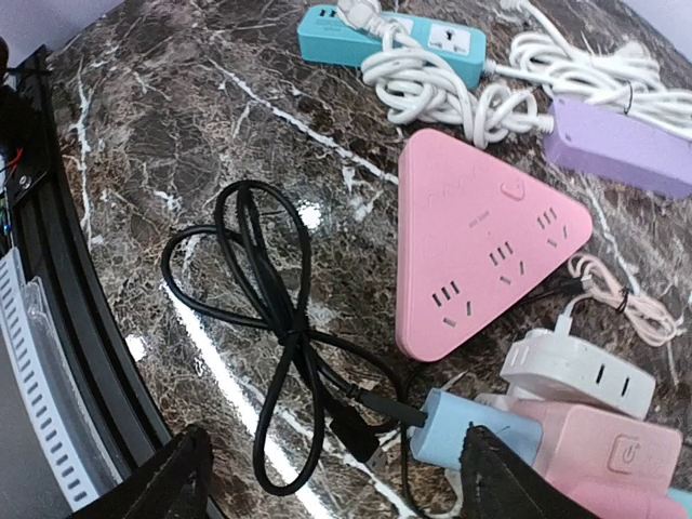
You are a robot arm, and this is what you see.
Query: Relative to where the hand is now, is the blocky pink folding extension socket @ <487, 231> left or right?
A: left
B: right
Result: B: right
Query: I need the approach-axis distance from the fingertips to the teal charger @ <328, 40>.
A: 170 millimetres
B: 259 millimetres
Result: B: 259 millimetres
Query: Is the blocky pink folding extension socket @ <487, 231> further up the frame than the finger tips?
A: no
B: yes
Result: B: yes
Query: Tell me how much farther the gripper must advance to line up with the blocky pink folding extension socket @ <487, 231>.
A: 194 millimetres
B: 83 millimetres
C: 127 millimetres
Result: C: 127 millimetres
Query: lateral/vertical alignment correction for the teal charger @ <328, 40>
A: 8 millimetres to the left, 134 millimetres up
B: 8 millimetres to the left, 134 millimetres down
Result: A: 8 millimetres to the left, 134 millimetres up
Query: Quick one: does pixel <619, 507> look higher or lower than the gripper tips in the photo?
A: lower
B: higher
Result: A: lower
